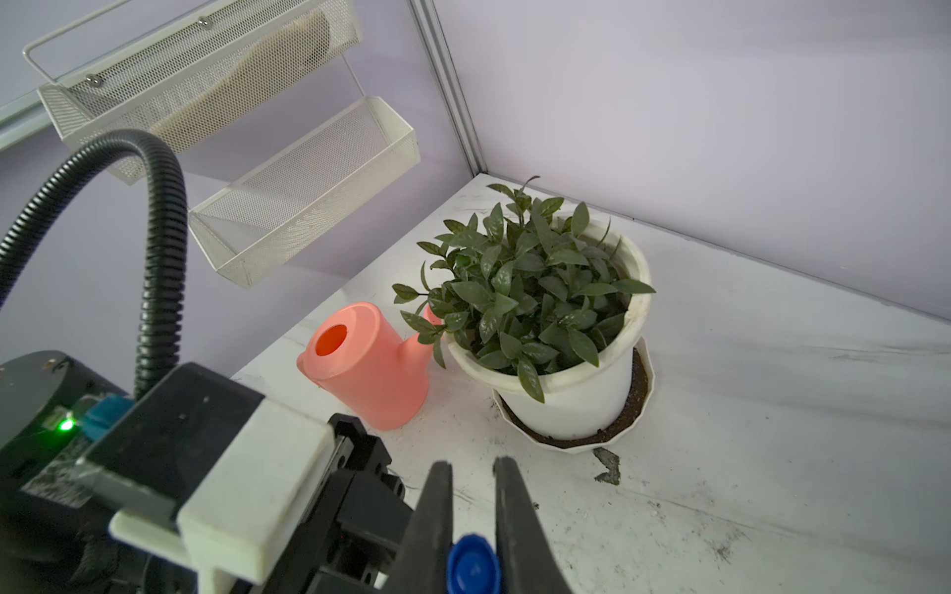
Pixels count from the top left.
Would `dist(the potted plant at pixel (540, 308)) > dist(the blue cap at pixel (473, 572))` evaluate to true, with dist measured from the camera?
yes
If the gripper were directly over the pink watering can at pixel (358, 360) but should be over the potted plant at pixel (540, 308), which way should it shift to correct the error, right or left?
right
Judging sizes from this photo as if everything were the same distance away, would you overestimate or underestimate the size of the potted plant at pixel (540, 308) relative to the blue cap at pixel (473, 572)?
underestimate
